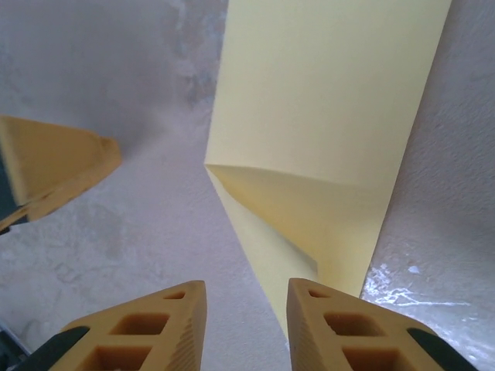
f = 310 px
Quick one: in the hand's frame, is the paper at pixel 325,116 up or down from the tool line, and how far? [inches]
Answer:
In the tool frame, the vertical correction needed to align with the paper at pixel 325,116 is 1.5 in up.
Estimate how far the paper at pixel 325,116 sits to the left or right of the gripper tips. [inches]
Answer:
I need to move sideways to line up with the paper at pixel 325,116, and the move is 1.3 in right.
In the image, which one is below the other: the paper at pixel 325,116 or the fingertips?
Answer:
In the image, the fingertips are below the paper at pixel 325,116.
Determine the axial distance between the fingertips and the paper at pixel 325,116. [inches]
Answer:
Along the tool axis, the paper at pixel 325,116 sits beyond the tool tip by 2.6 in.
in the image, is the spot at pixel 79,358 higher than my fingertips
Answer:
No.
